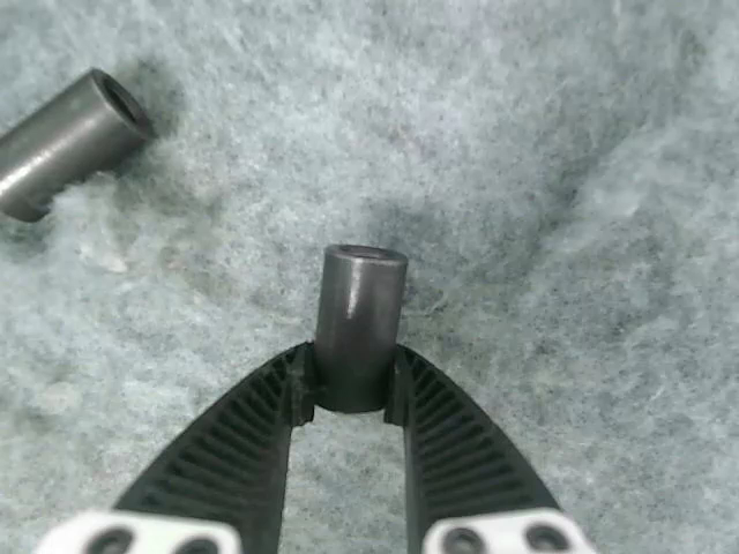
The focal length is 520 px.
1. Please estimate how far the point at (505,277) lies from the sleeve located at (358,311).
A) 3.5 inches B) 1.6 inches
B
2. From this vantage point, how far off is the sleeve located at (358,311)?
A) 4.4 inches B) 2.5 inches
A
3. Estimate the camera's range to the point at (505,277).
A) 5.1 inches B) 2.6 inches
A
